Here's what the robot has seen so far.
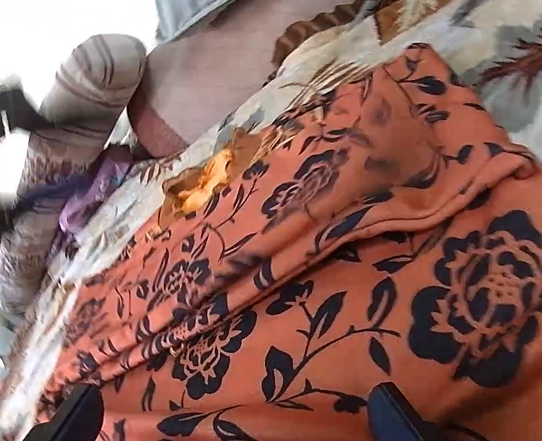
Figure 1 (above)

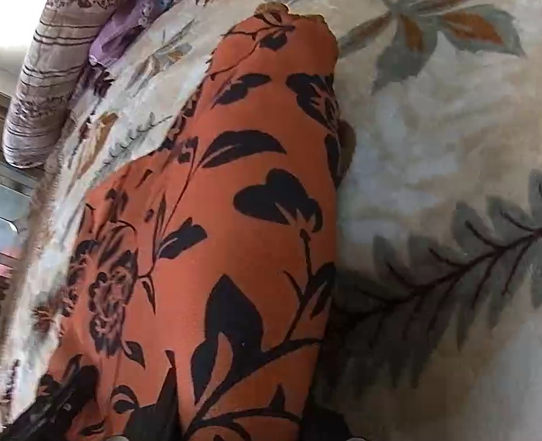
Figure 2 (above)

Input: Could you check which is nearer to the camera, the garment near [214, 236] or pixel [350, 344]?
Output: the garment near [214, 236]
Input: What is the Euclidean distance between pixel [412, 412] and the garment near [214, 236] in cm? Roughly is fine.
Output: ~9 centimetres
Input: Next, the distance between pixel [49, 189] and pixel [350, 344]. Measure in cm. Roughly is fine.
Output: ~68 centimetres
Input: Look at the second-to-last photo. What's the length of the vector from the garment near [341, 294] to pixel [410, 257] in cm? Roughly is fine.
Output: ~4 centimetres
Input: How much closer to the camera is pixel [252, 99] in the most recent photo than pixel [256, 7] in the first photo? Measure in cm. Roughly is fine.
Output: 36 centimetres
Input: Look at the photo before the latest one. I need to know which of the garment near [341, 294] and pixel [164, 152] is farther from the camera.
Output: pixel [164, 152]
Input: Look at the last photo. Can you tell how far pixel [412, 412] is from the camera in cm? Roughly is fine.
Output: ~11 centimetres
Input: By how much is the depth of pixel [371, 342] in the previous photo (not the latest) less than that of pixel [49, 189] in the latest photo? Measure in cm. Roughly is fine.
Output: 47 centimetres
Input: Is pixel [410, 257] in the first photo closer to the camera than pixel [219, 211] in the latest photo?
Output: nope
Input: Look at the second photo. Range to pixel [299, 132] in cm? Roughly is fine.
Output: ~13 centimetres
